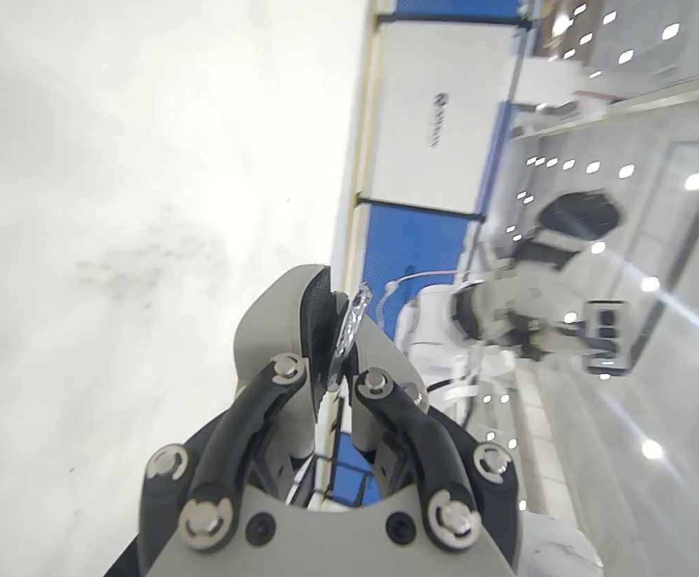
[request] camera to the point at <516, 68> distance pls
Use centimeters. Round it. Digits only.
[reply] 258
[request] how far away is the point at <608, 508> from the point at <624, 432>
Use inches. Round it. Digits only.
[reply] 56
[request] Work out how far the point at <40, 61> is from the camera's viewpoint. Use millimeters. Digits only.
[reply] 144
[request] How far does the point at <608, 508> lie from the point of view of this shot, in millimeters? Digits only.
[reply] 5832
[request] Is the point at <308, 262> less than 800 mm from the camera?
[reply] yes
